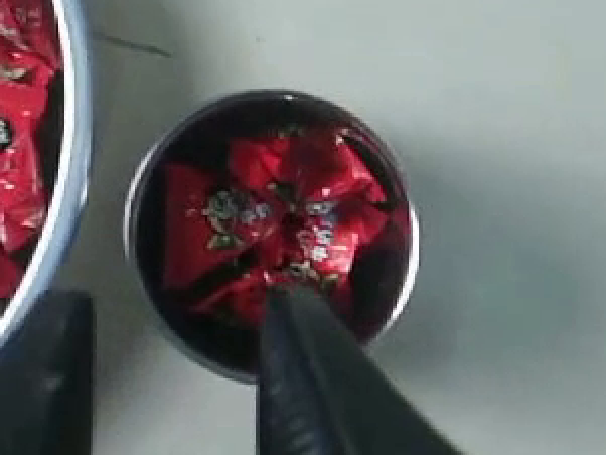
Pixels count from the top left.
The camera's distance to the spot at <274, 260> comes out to 0.253 m.
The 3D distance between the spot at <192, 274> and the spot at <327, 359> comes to 0.140 m.
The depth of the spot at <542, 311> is 0.301 m.
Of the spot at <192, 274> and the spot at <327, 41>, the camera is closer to the spot at <192, 274>.
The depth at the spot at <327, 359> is 0.100 m.
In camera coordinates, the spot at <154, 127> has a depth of 0.301 m.
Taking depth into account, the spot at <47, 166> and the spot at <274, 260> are 0.076 m apart.
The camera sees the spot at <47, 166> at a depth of 0.280 m.
